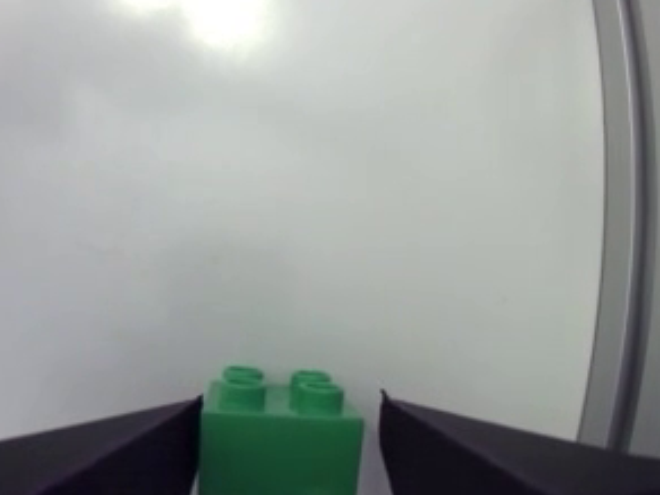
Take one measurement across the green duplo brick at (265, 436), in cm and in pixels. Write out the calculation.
Real size: about 3.0 cm
Edge pixels: (199, 432), (360, 442)
Size in pixels = sqrt((360 - 199)^2 + (442 - 432)^2) = 161 px
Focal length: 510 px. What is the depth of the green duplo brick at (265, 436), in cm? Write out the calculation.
Depth = focal length * real size / size in pixels = 510 * 3.0 / 161 = 9.5 cm
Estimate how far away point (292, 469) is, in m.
0.092
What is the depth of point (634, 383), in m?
0.116
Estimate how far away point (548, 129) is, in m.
0.134
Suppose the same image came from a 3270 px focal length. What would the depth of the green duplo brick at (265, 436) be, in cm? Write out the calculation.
Depth = focal length * real size / size in pixels = 3270 * 3.0 / 161 = 60.9 cm
